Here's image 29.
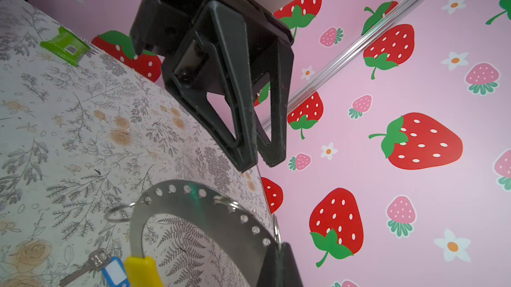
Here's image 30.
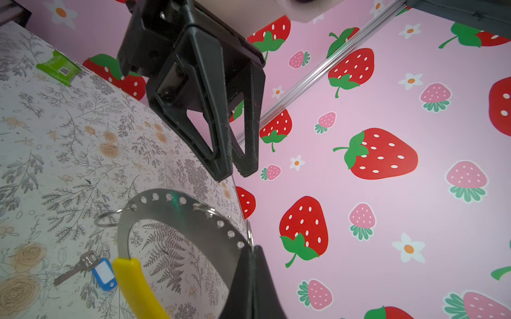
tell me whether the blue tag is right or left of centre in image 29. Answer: Left
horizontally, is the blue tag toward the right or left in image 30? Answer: Left
